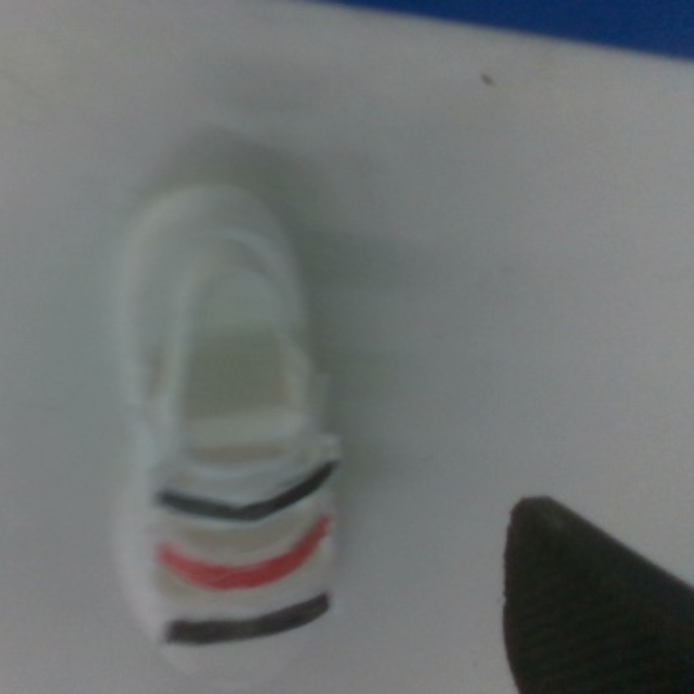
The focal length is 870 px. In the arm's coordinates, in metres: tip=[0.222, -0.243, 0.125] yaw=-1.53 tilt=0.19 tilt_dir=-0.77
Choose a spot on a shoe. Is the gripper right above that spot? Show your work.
Shoe: pixel (222, 453)
Where the gripper would land: (180, 381)
Offset right in the picture ~ 0.008 m
Offset up in the picture ~ -0.017 m
Picture right, in the arm's axes = (cos(yaw), sin(yaw)) = (cos(-1.53), sin(-1.53)) = (0.041, -0.999)
Picture up, in the arm's axes = (-sin(yaw), cos(yaw)) = (0.999, 0.041)
Move = offset right * picture right + offset up * picture up = 0.008 * (0.041, -0.999) + (-0.017) * (0.999, 0.041) = (-0.017, -0.009) m
Target = tip + move = (0.222, -0.243) + (-0.017, -0.009) = (0.205, -0.252) m
Distance to move = sqrt((-0.017)**2 + (-0.009)**2) = 0.019 m
Lined up (within 0.02 m)? 0.019 < 0.02, so yes
